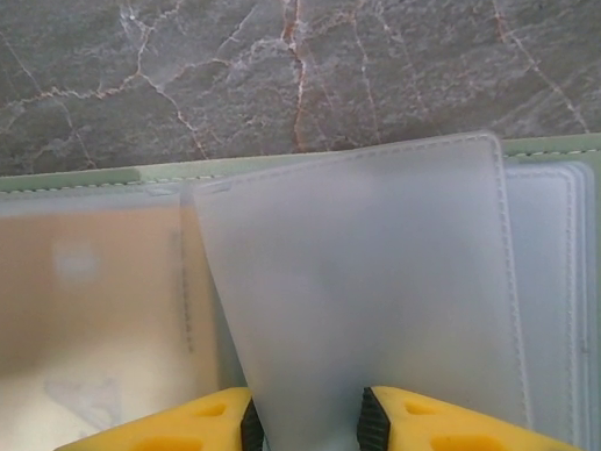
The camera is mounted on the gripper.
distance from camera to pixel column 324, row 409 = 0.088 metres.
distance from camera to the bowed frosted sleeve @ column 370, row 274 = 0.084 metres.
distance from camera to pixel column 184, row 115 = 0.094 metres.
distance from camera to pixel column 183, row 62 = 0.093 metres.
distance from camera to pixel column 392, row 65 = 0.087 metres.
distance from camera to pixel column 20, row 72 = 0.099 metres.
